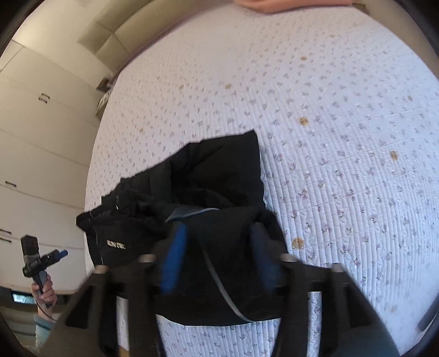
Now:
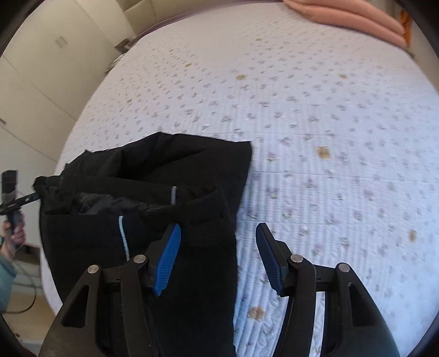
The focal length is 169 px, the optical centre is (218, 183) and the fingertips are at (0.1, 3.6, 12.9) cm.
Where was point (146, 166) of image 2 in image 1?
[186, 169]
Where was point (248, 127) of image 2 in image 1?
[248, 121]
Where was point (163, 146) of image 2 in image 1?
[194, 151]
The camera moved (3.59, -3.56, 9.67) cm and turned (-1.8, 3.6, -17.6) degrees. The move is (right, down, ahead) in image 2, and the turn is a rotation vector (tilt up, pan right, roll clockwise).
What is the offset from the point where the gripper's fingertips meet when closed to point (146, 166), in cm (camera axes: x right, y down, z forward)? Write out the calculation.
In image 1: (186, 169)
Lens distortion: too large to triangulate
Depth by eye: about 23.1 cm
Right of the camera: about -10.5 cm
Down from the camera: about -2.5 cm
From the fingertips = (right, down, depth) - fingertips = (-10.5, -2.5, 23.1) - (0.1, 3.6, 12.9) = (-10.6, -6.1, 10.2) cm
Is that point where the fingertips would close? no
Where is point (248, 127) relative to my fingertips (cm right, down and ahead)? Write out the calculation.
In image 1: (248, 121)
Lens distortion: small
Without the rotation = (248, 121) rotated by (1.8, -3.6, 17.6) degrees = (256, 126)
Disparity in x = 256 - 248 = 8 px, too small to triangulate
Depth by eye: about 25.8 cm
Right of the camera: about 4.9 cm
Down from the camera: about -9.1 cm
From the fingertips = (right, down, depth) - fingertips = (4.9, -9.1, 25.8) - (0.1, 3.6, 12.9) = (4.8, -12.7, 12.9) cm
Is that point where the fingertips would close? no
